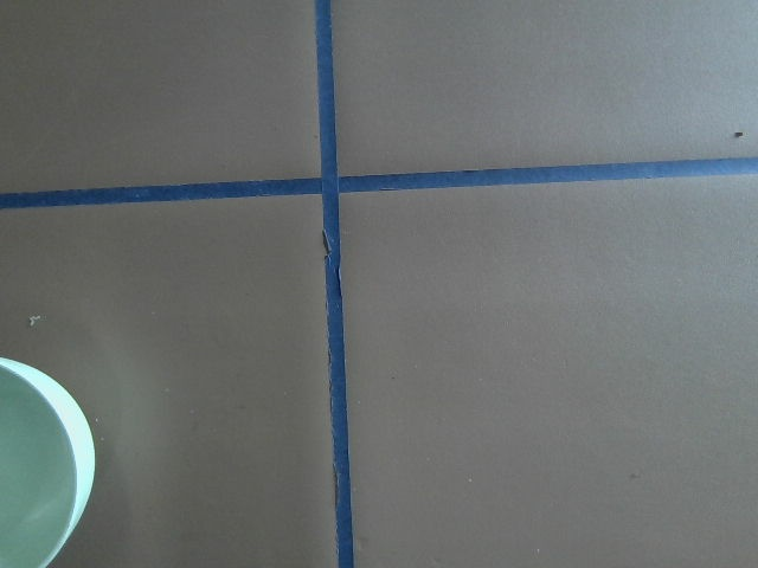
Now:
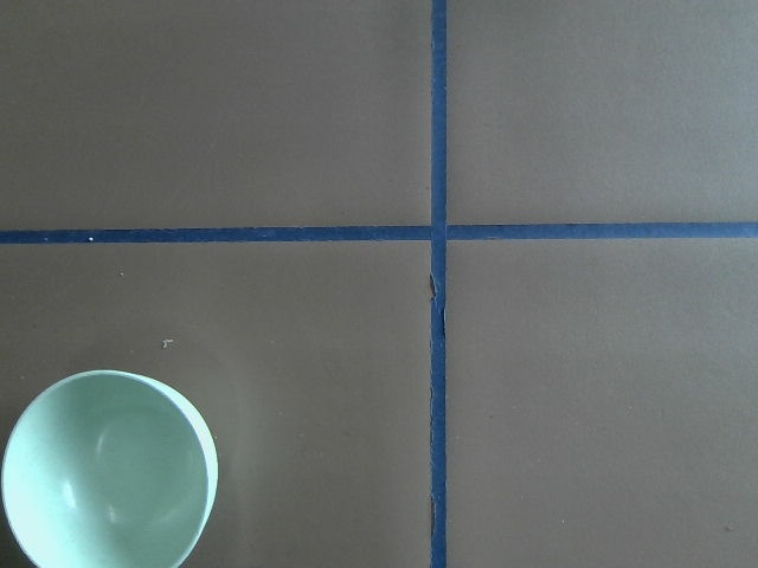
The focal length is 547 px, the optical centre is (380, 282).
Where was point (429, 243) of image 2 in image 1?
[320, 197]
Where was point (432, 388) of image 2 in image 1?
[330, 352]
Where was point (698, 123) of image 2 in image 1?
[595, 59]
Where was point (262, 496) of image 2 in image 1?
[152, 480]
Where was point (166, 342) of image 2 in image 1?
[33, 319]
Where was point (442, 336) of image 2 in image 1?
[338, 296]
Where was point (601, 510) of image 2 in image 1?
[508, 467]
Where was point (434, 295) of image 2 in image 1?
[327, 253]
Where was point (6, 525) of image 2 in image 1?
out of view
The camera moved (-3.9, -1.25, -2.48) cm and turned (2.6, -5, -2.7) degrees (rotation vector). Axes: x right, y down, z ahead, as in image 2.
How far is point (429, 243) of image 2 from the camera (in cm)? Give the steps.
Match in image 1: (320, 197)
Lens distortion: small
Corrected for the turn = (320, 197) rotated by (-2.6, 5, 2.7) degrees = (372, 221)
Disparity in x = 372 - 429 = -57 px
Pixels from centre = 372 - 380 = -8 px
Depth = (focal length · move right - pixels from centre · move ahead) / disparity = (547 · (-3.9) - (-8) · (-2.48)) / (-57) = (-2133.3 - 19.84) / (-57) = -2153.14 / (-57) = 37.8 cm
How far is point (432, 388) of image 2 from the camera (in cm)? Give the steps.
Match in image 1: (330, 352)
Lens distortion: small
Corrected for the turn = (330, 352) rotated by (-2.6, 5, 2.7) degrees = (374, 376)
Disparity in x = 374 - 432 = -58 px
Pixels from centre = 374 - 380 = -6 px
Depth = (focal length · move right - pixels from centre · move ahead) / disparity = (547 · (-3.9) - (-6) · (-2.48)) / (-58) = (-2133.3 - 14.88) / (-58) = -2148.18 / (-58) = 37.0 cm
